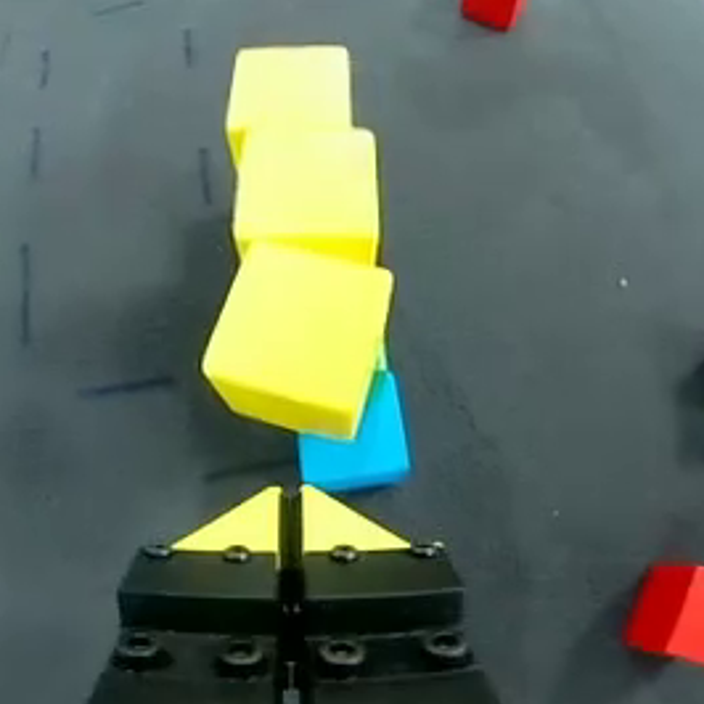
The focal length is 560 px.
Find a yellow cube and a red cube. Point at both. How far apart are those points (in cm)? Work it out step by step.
Yellow cube: pixel (295, 348), depth ~ 10.3 cm
Red cube: pixel (689, 615), depth ~ 11.6 cm
Offset in the image plane ~ 15.3 cm
Depth offset = 11.6 - 10.3 = 1.3 cm
Straight-line distance = sqrt(offset in the image plane**2 + depth offset**2) = sqrt(15.3**2 + 1.3**2) = 15.4 cm
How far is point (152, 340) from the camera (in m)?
0.204
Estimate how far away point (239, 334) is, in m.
0.105
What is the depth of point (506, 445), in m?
0.176
